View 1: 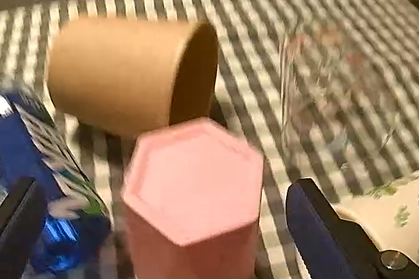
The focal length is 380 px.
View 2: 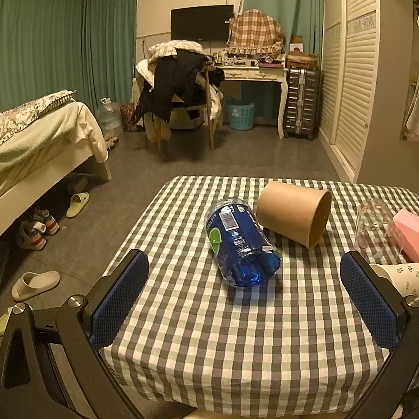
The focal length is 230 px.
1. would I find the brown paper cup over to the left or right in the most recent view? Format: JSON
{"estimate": "right"}
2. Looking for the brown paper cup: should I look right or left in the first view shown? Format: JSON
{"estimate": "left"}
